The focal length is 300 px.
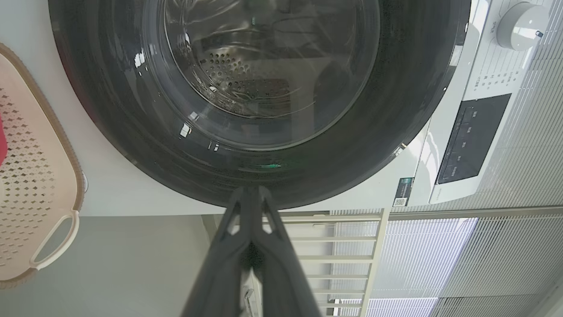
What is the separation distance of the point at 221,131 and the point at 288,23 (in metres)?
0.199

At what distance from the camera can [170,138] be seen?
44.4cm

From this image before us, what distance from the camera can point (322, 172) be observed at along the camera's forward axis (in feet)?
1.556

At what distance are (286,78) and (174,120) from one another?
7.39 inches

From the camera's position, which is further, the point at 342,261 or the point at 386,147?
the point at 342,261

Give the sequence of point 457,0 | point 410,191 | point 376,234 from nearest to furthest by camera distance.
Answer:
point 457,0
point 410,191
point 376,234

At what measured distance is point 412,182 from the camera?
0.555 meters

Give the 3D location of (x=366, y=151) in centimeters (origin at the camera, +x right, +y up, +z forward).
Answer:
(12.7, 1.0, 45.8)

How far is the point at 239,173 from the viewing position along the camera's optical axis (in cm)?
47.2

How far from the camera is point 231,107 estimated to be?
0.486 meters

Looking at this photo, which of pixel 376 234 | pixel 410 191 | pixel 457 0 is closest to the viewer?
pixel 457 0

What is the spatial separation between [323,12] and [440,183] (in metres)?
0.371

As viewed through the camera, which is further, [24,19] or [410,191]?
[410,191]

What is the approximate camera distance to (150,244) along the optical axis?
108.4cm

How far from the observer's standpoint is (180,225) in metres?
1.418

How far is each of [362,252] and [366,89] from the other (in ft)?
5.290

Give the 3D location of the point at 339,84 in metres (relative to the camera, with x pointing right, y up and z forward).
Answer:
(0.084, 0.109, 0.445)

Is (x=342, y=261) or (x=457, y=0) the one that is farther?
(x=342, y=261)

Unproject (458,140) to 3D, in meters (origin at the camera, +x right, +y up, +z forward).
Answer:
(0.294, 0.030, 0.515)

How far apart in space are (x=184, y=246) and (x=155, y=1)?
1.287 meters

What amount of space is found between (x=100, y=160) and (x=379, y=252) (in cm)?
164.3

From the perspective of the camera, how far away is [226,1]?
417mm

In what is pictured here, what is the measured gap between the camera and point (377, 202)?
22.79 inches
